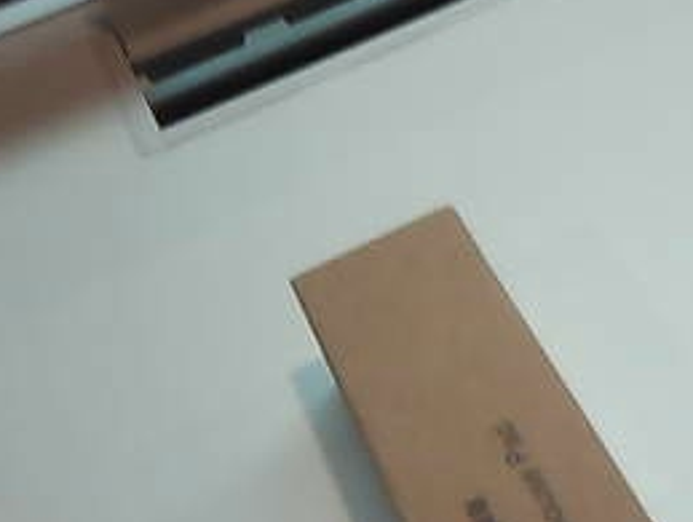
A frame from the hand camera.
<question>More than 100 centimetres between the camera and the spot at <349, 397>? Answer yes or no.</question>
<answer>no</answer>
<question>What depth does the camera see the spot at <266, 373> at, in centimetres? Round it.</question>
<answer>52 centimetres</answer>
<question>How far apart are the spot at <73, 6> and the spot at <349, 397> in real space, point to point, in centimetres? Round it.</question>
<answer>42 centimetres</answer>
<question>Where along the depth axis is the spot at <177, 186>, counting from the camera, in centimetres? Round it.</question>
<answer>61 centimetres</answer>
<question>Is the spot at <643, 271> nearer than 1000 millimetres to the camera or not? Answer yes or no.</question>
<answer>yes</answer>
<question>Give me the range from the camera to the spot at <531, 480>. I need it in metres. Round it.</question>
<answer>0.37 metres</answer>
